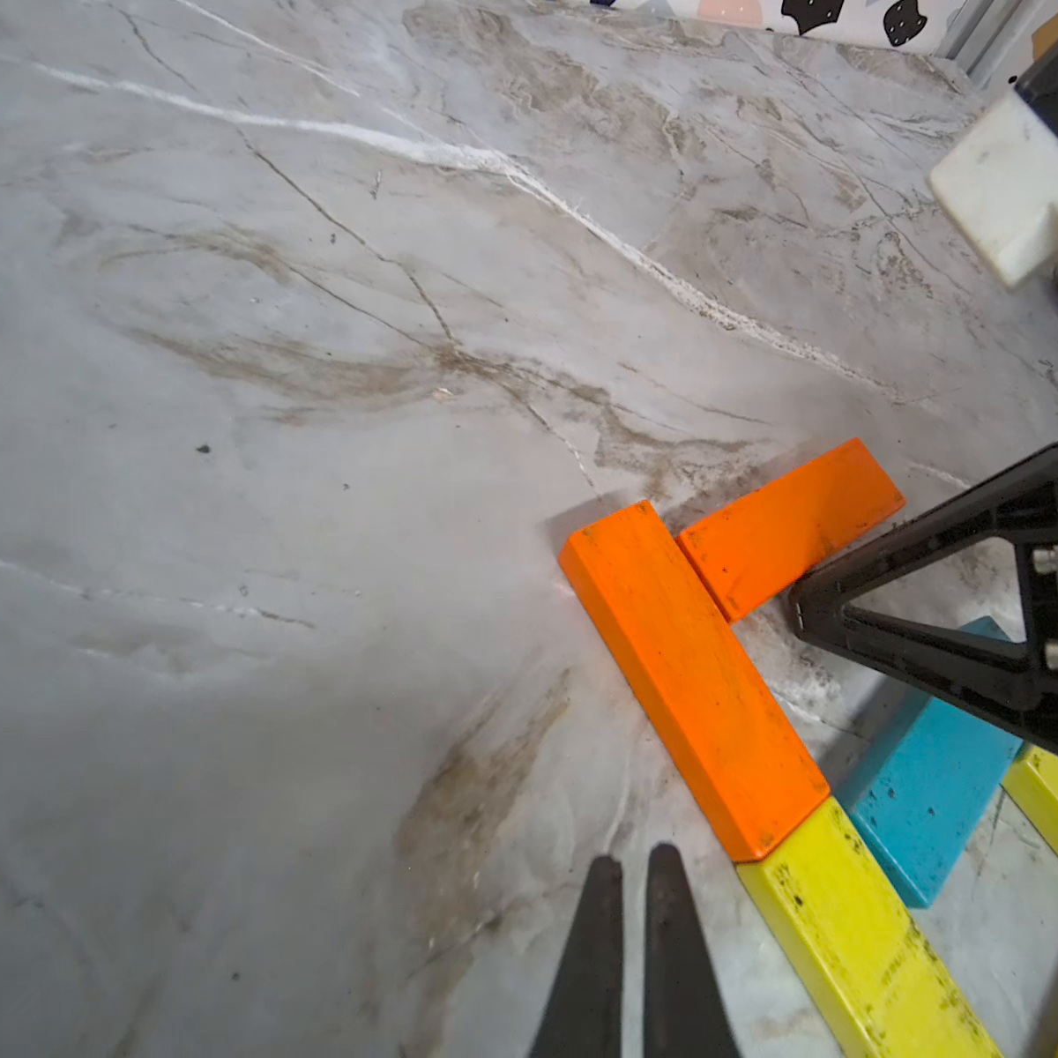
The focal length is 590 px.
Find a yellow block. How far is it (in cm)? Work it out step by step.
Pixel: (858, 944)
Endpoints: (810, 996), (916, 927)
Apparent size = √((916 - 810)² + (996 - 927)²) = 126 px
Physical size ≈ 3.0 cm
Depth = focal length × physical size / apparent size = 590 × 3.0 / 126 = 14.0 cm
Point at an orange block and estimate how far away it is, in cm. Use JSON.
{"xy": [785, 527], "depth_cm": 18.6}
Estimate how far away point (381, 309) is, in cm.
18.9
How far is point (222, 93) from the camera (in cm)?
20.5
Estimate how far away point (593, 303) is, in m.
0.22
